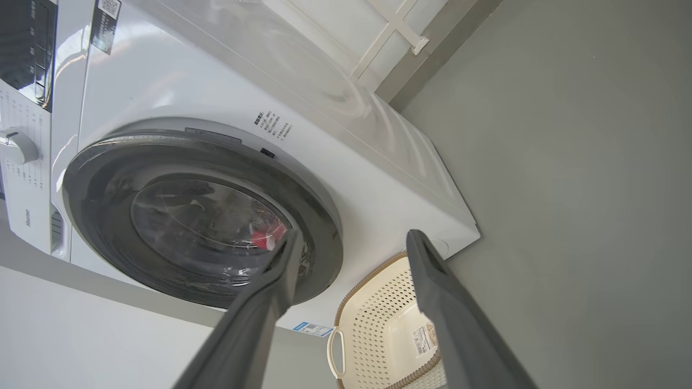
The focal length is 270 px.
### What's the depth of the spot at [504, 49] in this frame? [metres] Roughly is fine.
0.80 metres

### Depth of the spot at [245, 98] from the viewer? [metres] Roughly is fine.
0.35 metres

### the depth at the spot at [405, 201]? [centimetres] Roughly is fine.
48 centimetres

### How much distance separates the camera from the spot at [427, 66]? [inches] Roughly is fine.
42 inches

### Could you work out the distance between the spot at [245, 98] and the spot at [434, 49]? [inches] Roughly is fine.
39 inches

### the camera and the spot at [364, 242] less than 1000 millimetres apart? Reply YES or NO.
YES

